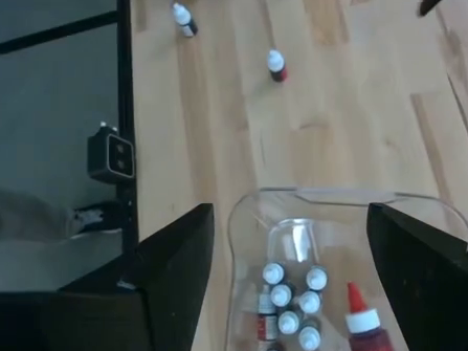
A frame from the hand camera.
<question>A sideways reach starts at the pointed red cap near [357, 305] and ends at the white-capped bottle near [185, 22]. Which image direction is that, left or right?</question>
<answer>Left.</answer>
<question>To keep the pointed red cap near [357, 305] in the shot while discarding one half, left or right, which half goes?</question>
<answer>Left.</answer>
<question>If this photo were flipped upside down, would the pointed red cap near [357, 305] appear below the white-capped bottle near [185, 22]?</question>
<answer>No.</answer>
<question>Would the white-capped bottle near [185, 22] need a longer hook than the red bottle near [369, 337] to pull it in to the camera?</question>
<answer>Yes.</answer>
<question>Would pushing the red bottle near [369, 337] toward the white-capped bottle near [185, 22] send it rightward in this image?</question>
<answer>No.</answer>
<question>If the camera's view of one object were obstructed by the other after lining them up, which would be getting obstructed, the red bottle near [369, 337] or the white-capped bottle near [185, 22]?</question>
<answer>The white-capped bottle.</answer>
